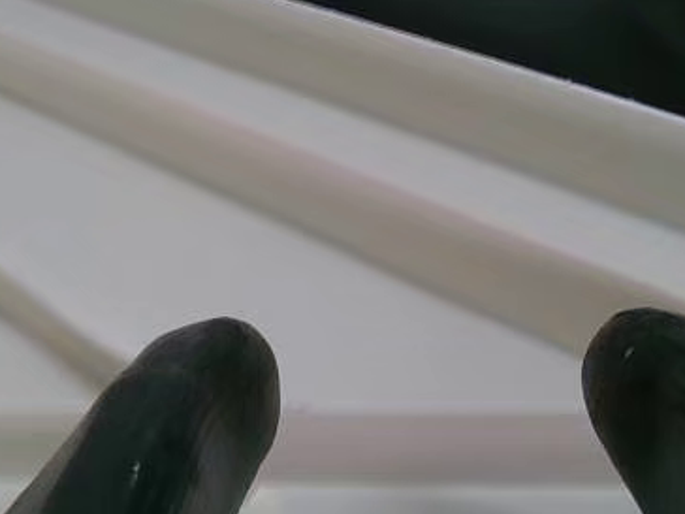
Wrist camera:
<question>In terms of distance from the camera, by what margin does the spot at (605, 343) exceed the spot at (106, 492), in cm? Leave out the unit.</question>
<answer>3.5</answer>
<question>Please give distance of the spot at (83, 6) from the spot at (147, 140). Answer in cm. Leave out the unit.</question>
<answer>7.0</answer>
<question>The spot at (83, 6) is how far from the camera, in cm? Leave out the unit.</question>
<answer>25.4</answer>
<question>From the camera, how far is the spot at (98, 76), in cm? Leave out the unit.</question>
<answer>22.3</answer>
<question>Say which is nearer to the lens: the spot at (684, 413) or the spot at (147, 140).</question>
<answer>spot at (684, 413)</answer>
